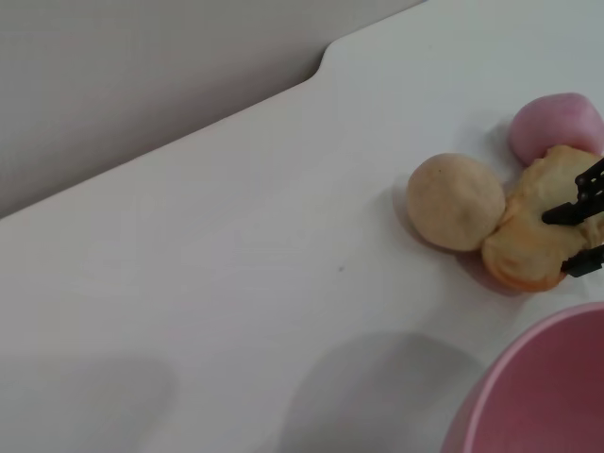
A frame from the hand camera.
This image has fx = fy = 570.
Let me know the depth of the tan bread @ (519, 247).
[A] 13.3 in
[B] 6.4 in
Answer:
A
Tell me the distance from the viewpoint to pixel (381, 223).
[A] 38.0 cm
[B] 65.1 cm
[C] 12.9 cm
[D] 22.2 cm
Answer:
A
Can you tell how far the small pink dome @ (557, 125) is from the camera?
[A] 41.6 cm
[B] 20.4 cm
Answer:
A
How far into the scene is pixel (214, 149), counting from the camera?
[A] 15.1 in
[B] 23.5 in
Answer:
A
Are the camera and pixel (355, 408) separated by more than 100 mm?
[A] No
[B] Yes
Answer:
B
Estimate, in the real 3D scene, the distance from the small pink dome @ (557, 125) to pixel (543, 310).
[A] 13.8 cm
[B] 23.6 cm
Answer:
A
